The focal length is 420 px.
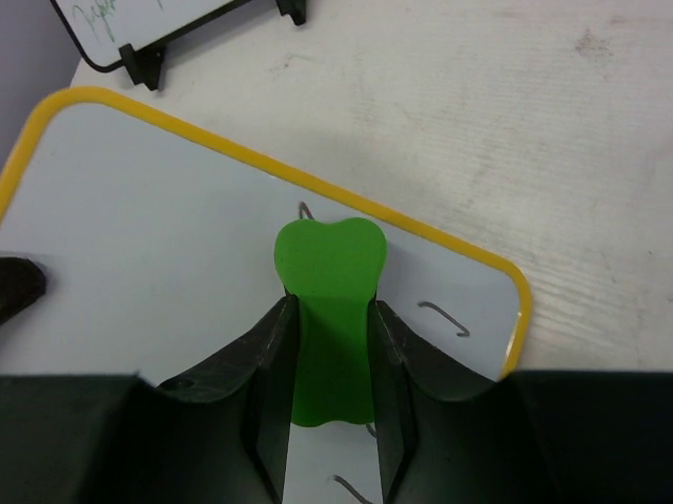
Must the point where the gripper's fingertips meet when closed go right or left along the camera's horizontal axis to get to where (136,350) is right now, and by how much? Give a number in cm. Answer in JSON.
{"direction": "left", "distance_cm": 6.9}

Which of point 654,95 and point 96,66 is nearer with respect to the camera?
point 654,95

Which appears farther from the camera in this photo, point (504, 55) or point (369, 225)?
point (504, 55)

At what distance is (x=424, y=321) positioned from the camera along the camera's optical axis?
0.17 meters

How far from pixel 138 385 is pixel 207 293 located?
12.1 centimetres

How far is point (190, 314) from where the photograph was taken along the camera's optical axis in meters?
0.15

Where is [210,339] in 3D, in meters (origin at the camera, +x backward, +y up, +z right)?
(-0.154, -0.033, -0.046)

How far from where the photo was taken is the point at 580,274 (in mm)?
190

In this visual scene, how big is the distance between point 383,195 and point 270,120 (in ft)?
0.36

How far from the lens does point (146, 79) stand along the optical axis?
1.141 ft

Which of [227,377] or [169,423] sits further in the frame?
[227,377]

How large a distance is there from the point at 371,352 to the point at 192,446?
0.08 meters

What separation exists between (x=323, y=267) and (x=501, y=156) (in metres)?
0.13

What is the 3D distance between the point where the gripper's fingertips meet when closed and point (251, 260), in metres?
0.03

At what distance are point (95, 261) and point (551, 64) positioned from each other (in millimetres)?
234

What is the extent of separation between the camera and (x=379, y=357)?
0.10 meters

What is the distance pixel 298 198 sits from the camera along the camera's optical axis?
0.528 ft

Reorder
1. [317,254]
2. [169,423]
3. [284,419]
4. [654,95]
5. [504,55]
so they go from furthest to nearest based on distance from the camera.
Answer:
[504,55] > [654,95] > [317,254] > [284,419] > [169,423]

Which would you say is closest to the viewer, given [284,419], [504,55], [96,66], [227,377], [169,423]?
[169,423]

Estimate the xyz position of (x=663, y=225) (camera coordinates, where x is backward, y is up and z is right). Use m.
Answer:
(-0.179, 0.011, 0.144)

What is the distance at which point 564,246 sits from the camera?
195mm

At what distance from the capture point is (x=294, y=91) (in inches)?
11.54

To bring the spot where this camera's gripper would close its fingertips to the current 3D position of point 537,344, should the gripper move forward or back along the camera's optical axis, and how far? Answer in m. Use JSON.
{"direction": "forward", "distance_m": 0.043}

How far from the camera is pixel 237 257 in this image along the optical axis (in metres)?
0.16

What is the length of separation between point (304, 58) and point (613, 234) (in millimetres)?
226

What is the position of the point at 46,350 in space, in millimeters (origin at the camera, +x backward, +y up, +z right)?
(-144, -35, -101)

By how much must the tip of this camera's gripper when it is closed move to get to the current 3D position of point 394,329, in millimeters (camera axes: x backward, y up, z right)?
(41, -2, 19)
